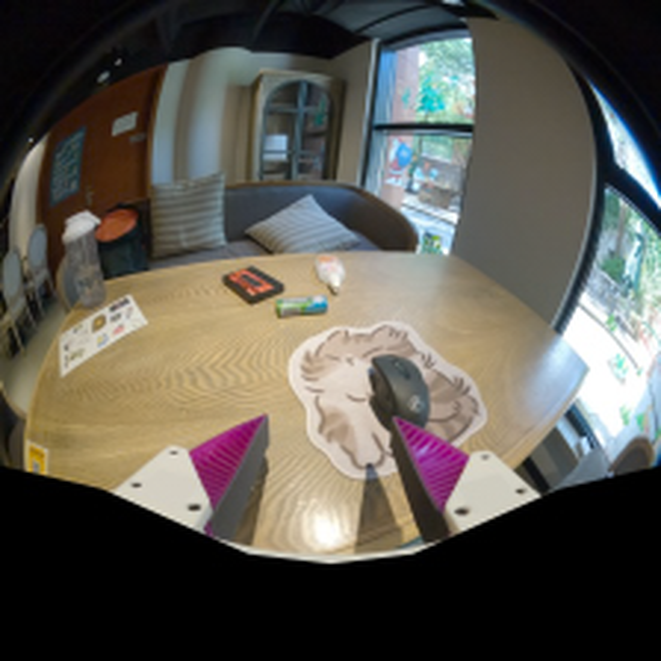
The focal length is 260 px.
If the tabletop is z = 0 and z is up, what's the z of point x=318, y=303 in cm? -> About 2.0 centimeters.
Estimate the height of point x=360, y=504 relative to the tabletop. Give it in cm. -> About 0.0 centimeters.
